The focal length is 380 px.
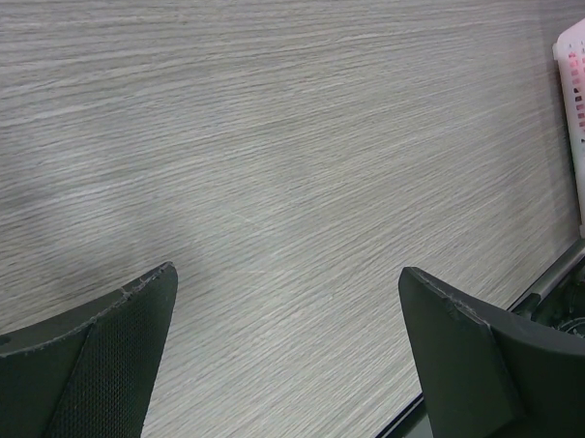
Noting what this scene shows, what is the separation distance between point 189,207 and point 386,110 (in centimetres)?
17.2

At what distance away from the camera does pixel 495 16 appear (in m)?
0.387

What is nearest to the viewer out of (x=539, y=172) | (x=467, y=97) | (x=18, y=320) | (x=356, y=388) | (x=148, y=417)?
(x=18, y=320)

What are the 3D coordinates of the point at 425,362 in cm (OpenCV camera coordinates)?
(4.2, 4.5, 11.8)

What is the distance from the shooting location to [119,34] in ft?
0.601

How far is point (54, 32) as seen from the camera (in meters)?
0.168

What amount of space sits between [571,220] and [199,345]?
1.669 feet

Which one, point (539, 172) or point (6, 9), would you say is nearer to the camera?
point (6, 9)

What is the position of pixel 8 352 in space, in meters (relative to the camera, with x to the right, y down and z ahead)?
(-0.049, 0.023, 0.065)

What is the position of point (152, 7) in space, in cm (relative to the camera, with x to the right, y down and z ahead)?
(-7.1, -10.7, 19.2)

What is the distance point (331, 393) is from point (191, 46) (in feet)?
0.745

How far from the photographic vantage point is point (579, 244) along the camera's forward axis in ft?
1.634

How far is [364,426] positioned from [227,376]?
0.120m

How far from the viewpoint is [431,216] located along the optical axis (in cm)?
31.7

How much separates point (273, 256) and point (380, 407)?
0.147 meters

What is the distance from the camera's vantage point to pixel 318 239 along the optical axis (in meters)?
0.247

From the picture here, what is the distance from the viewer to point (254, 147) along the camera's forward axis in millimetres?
223

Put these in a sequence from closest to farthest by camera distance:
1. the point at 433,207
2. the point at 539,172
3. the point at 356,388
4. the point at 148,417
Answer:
the point at 148,417, the point at 356,388, the point at 433,207, the point at 539,172

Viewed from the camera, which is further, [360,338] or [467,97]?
[467,97]

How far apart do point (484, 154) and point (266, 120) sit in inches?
9.74

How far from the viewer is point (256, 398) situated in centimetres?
21.8

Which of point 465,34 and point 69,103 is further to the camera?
point 465,34

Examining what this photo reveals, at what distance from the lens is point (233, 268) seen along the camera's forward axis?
21.3cm
